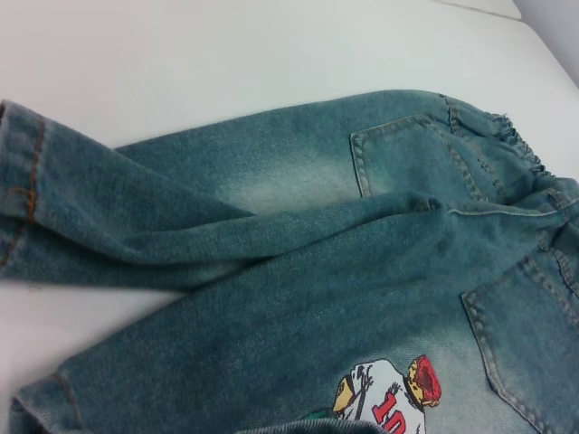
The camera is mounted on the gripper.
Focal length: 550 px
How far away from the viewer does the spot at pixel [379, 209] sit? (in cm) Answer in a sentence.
The distance between the lens and the spot at pixel [379, 209] is 31.4 cm.

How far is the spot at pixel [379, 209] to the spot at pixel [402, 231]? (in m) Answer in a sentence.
The real-world distance between the spot at pixel [379, 209] and the spot at pixel [402, 231] is approximately 0.018 m.

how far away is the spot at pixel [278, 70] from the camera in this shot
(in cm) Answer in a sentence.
Looking through the camera, the spot at pixel [278, 70] is about 38.4 cm away.

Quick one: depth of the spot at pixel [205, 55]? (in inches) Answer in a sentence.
The camera is separated from the spot at pixel [205, 55] by 13.6 in.

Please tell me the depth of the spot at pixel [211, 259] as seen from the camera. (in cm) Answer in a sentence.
The camera is separated from the spot at pixel [211, 259] by 23.7 cm.

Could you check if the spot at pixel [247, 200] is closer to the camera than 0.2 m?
Nope.

